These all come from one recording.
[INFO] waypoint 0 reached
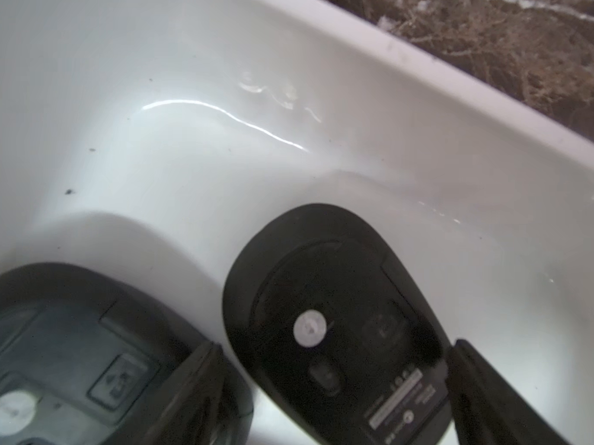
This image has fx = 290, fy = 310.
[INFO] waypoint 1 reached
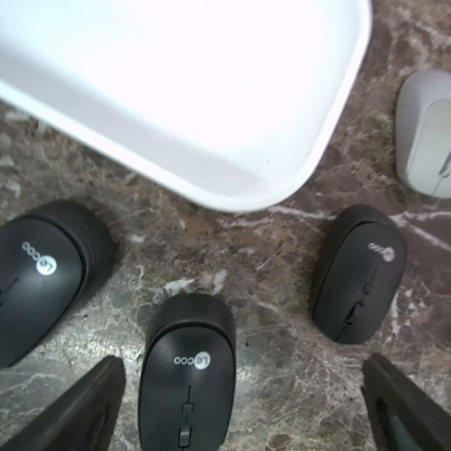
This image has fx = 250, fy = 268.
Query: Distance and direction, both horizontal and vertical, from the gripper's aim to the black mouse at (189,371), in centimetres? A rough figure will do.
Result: The alignment correction needed for the black mouse at (189,371) in the tool frame is 3 cm left and 5 cm down.
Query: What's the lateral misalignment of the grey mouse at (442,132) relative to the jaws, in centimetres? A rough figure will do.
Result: Measured sideways from the fingers, the position of the grey mouse at (442,132) is 15 cm right.
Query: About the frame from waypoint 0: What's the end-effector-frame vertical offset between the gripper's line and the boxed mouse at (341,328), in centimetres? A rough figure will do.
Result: In the gripper frame, the vertical correction needed to align with the boxed mouse at (341,328) is 1 cm up.
